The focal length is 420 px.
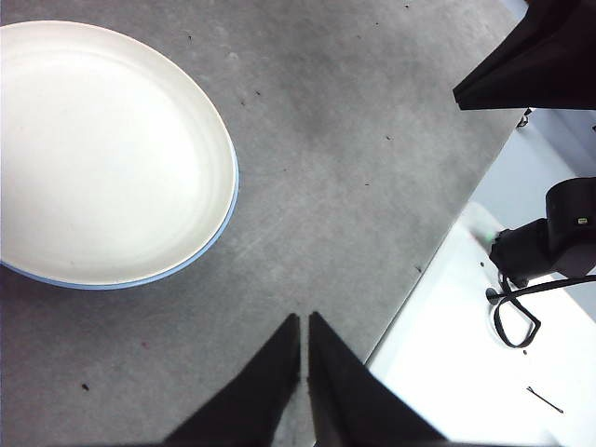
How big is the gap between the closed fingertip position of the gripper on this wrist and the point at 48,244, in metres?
0.212

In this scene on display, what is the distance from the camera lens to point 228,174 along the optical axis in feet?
1.018

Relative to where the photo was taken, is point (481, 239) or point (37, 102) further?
point (481, 239)

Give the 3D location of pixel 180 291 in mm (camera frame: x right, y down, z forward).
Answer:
(-95, 51, 322)

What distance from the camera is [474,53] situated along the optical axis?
2.225ft

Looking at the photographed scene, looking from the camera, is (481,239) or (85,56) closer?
(85,56)

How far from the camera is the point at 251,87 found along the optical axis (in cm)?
42.9

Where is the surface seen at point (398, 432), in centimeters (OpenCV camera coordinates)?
(1.5, 3.3, 6.8)

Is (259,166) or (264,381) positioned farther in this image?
(259,166)

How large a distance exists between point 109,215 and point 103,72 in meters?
0.107

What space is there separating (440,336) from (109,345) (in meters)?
0.303

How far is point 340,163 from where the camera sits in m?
0.451

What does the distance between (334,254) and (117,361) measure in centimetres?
20.4

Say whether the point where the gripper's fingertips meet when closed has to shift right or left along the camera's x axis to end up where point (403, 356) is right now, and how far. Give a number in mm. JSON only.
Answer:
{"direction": "right", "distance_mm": 91}

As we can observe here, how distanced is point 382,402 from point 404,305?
0.358 meters

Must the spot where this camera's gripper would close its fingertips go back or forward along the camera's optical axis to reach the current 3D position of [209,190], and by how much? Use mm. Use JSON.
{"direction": "forward", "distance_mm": 191}

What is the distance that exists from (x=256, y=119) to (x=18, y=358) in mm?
275

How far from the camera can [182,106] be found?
324mm

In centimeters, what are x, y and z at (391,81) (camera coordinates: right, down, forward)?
(11.2, -18.4, 54.7)

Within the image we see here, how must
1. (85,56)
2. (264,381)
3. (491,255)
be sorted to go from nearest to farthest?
1. (264,381)
2. (85,56)
3. (491,255)

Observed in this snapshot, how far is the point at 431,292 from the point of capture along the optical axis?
442 mm

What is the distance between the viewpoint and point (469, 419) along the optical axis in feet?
1.332

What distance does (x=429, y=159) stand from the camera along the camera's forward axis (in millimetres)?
526

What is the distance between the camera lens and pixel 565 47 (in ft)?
0.605

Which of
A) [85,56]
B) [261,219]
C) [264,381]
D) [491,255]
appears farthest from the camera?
[491,255]

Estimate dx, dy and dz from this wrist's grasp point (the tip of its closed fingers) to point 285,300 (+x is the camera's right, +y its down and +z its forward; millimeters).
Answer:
(-18, 36, 238)

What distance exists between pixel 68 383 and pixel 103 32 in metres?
0.239
